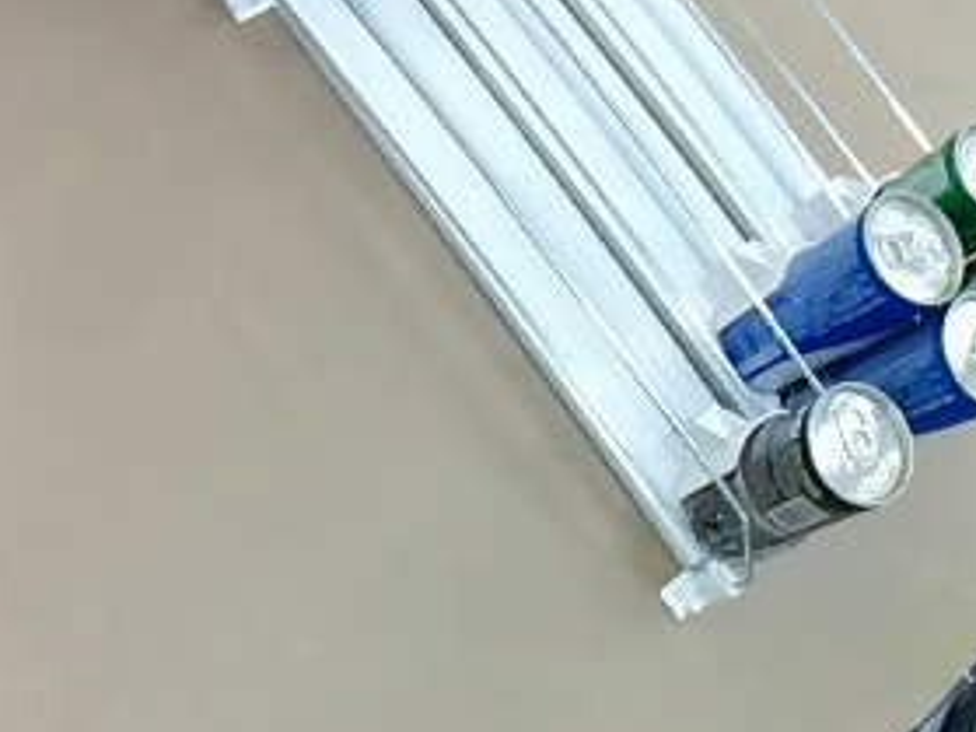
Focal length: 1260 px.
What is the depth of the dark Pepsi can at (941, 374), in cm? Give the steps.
True span ≈ 4.5 cm
Edge pixels: (916, 327), (966, 420)
Span in pixels = √((966 − 916)² + (420 − 327)²) = 106 px
Depth = focal length × true span ÷ span in pixels = 1260 × 4.5 ÷ 106 = 53.5 cm
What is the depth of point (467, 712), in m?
0.561
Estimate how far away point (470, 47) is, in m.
0.619
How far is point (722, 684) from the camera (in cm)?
60.1
